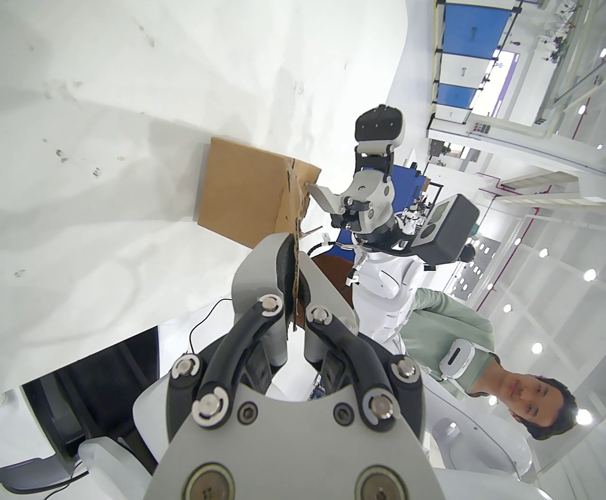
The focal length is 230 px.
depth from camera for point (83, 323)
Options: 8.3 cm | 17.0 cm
17.0 cm

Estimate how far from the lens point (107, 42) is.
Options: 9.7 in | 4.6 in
4.6 in

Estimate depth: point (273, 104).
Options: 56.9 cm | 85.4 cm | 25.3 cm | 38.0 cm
25.3 cm

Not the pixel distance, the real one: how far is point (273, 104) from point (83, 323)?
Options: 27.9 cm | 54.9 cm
27.9 cm

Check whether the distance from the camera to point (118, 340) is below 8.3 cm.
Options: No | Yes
No

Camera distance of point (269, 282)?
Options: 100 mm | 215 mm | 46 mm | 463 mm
100 mm

